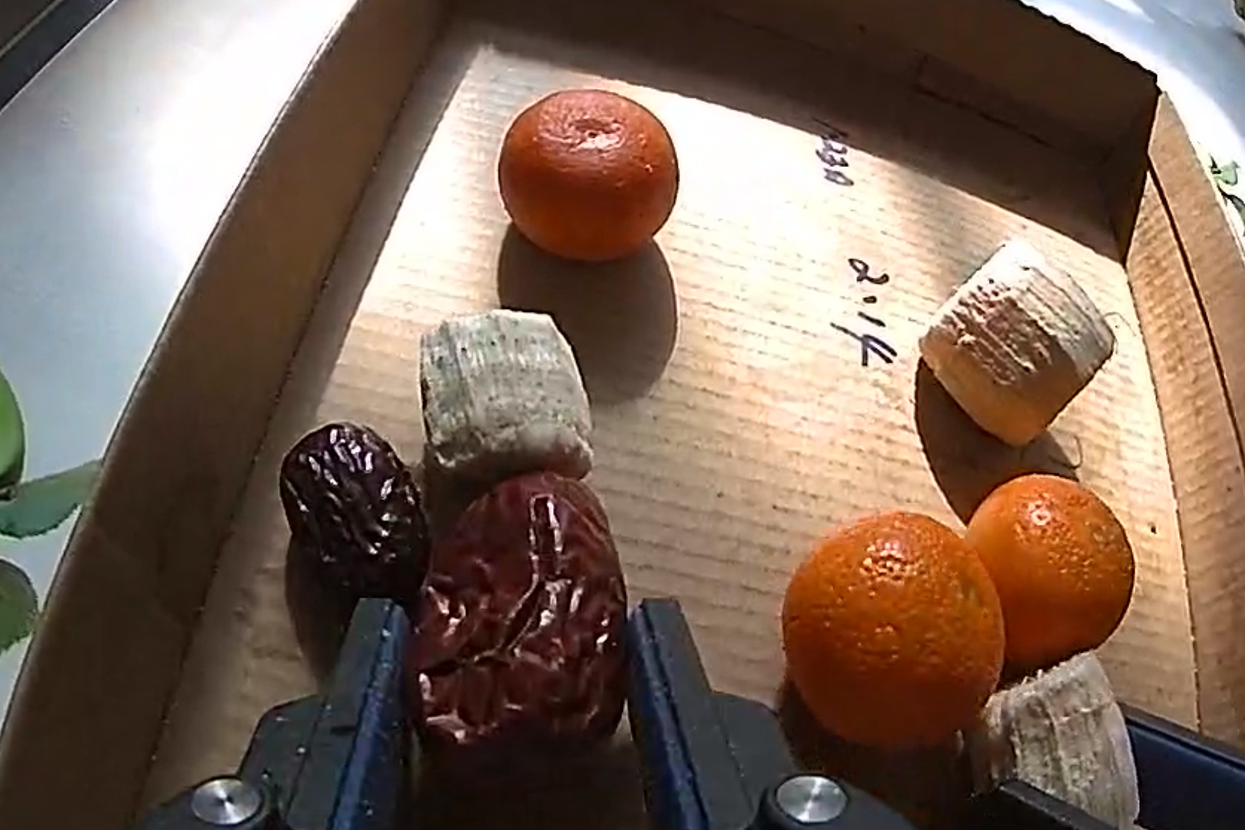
Which side of the beige chunk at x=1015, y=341, left or right from the camera's view, can a gripper come in from sideways with no risk of bumping the mandarin at x=585, y=159?
Right.
Taking error as where the robot ended minus where it should be, in image x increasing rightward: if it should be at the mandarin at x=585, y=159 but ended at the wrinkly dark red date at x=354, y=509, is the error negative or positive?
Negative.
With pixel rows counted downward from the top edge, which has the smaller row number, the beige chunk or the mandarin at x=585, y=159?
The mandarin.
Suppose a straight sweep across the picture passes the wrinkled red dried date at x=519, y=616 and then the beige chunk. Does it end on the right or left side?
Right.
